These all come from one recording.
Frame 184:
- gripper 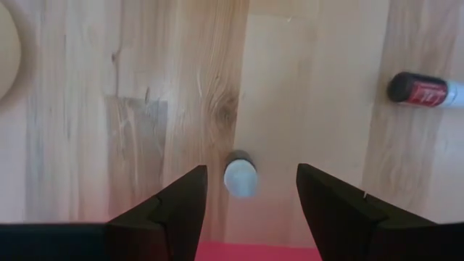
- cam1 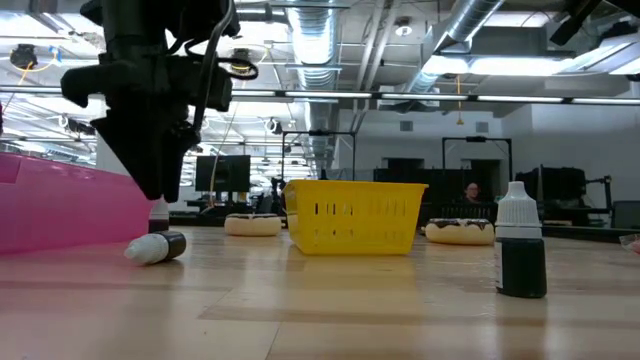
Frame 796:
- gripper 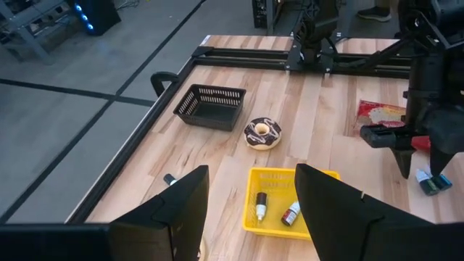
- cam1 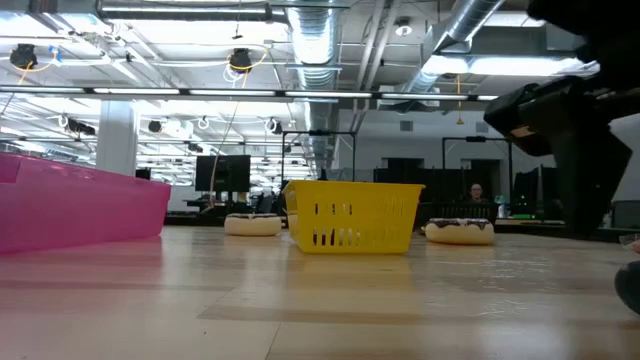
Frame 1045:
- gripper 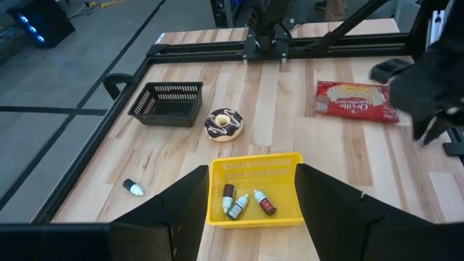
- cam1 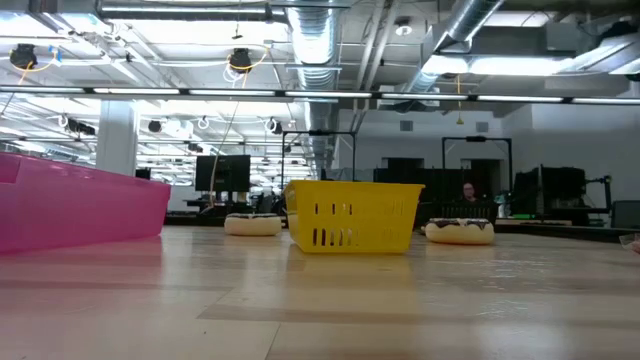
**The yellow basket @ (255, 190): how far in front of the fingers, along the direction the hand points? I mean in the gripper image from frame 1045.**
About 25.8 cm.

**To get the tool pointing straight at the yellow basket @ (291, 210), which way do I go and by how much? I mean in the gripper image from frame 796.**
Right: 8.9 cm, down: 21.1 cm.

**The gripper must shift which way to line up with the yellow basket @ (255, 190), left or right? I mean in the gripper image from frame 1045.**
Right.

